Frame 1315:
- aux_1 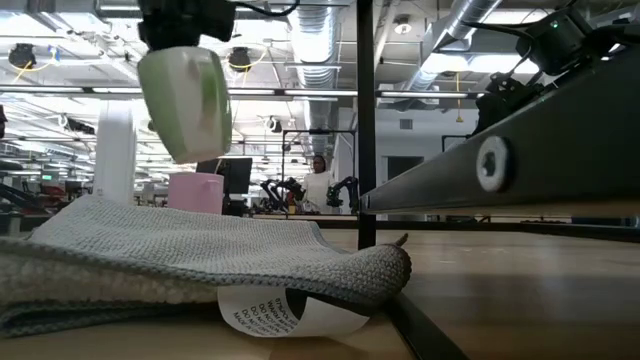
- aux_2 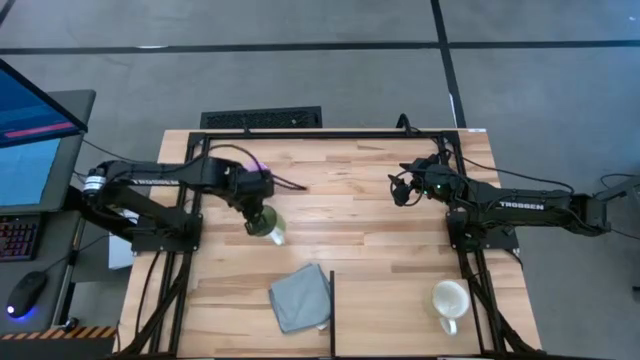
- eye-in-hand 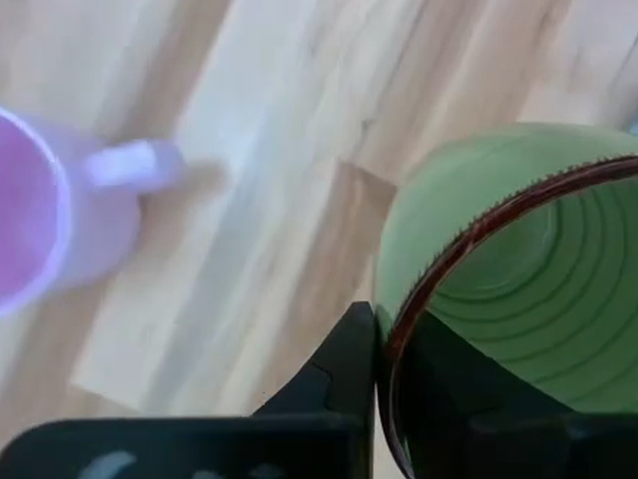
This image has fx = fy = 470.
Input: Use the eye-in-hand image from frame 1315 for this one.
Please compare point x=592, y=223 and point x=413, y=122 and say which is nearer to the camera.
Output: Point x=592, y=223
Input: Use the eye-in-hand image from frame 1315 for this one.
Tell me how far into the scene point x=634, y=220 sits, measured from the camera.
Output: About 124 mm
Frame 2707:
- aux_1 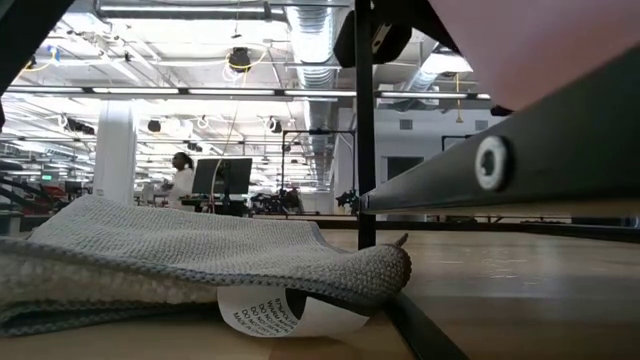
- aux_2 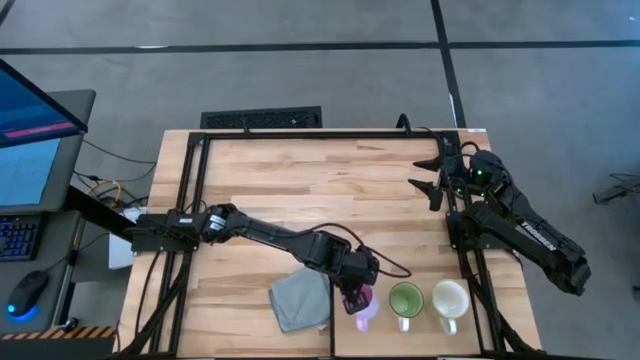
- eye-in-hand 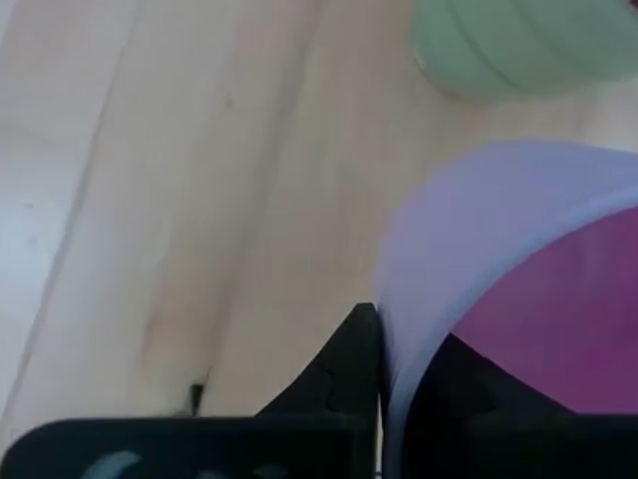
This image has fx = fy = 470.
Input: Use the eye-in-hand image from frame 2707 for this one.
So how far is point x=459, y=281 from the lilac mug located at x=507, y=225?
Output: About 12 mm
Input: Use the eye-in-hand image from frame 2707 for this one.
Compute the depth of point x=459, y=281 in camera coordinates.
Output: About 70 mm
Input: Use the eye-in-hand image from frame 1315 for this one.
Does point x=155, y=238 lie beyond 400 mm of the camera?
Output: Nope
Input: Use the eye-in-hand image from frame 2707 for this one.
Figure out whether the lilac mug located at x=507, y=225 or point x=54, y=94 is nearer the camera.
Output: The lilac mug located at x=507, y=225
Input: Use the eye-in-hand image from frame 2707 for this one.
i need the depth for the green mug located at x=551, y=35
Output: About 125 mm
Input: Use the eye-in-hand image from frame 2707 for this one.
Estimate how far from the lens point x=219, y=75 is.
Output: About 222 mm
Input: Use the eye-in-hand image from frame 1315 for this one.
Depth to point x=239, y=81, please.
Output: About 268 mm
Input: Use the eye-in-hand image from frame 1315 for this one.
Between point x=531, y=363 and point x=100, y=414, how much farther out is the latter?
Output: About 150 mm
